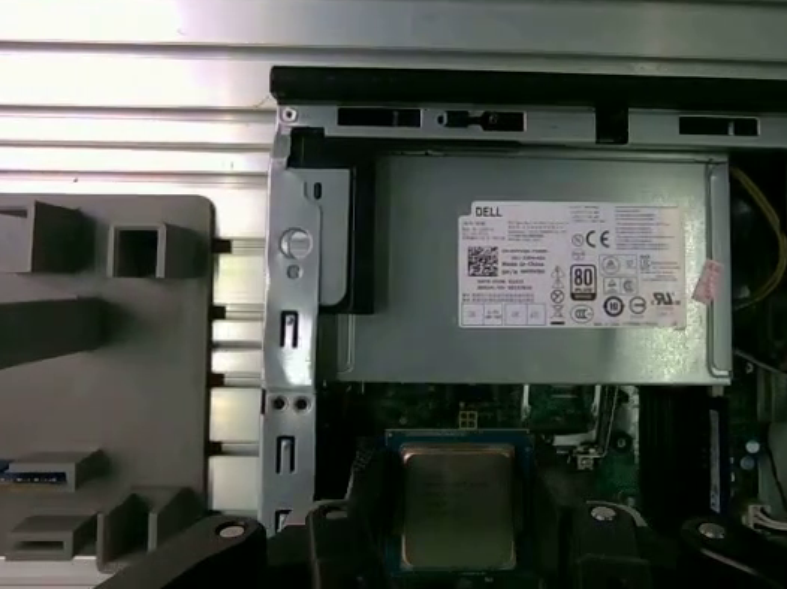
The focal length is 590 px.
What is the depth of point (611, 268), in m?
0.201
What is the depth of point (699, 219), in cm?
20.2
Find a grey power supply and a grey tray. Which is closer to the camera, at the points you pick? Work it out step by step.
Grey power supply: pixel (545, 268), depth ≈ 20.0 cm
Grey tray: pixel (81, 365), depth ≈ 34.2 cm
Comparison: 20.0 < 34.2
Closer to the camera: grey power supply
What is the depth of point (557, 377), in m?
0.198
